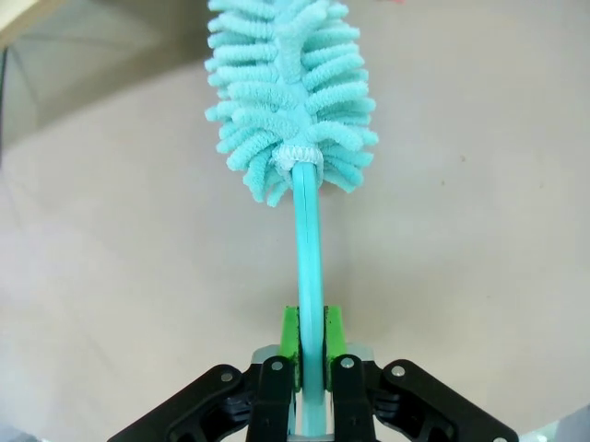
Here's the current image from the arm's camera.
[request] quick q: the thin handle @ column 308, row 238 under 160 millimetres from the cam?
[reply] Yes
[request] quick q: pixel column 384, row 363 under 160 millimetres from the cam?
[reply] No
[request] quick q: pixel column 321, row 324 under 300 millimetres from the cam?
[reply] Yes
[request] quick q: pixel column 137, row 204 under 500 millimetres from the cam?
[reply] Yes
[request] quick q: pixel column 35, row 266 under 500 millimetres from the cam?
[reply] Yes
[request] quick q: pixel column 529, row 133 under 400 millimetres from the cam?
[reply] Yes
